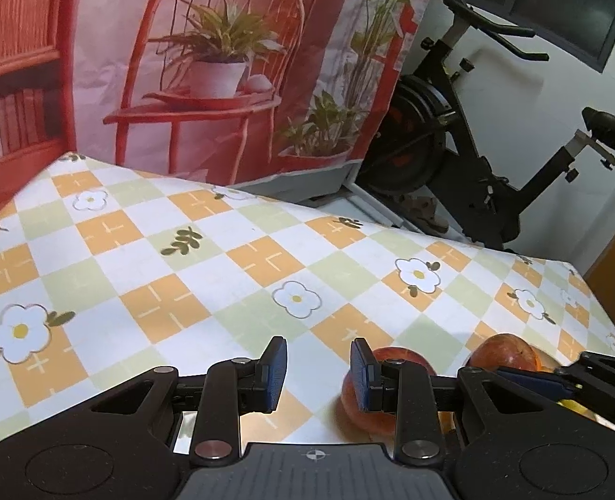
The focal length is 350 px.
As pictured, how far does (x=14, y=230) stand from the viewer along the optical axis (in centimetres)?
26.1

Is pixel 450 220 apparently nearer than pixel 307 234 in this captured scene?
No

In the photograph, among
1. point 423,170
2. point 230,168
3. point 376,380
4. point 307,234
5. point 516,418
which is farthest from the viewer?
point 423,170

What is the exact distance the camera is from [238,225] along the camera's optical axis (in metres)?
0.36

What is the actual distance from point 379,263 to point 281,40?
2.065 feet

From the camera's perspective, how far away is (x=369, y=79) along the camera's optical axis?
1.03m

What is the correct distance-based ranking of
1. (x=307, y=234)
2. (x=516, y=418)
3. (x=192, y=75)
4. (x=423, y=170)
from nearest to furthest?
(x=516, y=418) → (x=307, y=234) → (x=192, y=75) → (x=423, y=170)

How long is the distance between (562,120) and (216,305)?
4.668 ft

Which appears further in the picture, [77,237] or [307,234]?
[307,234]

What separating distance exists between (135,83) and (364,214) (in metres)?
1.00

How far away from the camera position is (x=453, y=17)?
3.376ft

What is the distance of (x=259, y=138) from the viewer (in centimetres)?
89.6

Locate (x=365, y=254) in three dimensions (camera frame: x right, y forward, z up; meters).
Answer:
(0.063, 0.383, -0.005)

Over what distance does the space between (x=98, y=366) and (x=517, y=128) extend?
1510mm

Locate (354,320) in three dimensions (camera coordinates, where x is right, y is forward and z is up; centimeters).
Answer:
(4.1, 30.4, -6.1)

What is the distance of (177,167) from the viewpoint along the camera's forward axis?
76.4 centimetres

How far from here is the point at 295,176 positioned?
1.13 meters

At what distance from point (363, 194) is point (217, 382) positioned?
53.20 inches

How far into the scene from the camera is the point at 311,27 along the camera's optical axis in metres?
0.75

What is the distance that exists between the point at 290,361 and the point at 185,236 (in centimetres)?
16.0

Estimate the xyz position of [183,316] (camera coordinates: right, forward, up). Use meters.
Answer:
(-0.096, 0.258, -0.051)

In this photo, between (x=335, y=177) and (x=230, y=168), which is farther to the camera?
(x=335, y=177)

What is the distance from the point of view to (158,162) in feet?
2.36
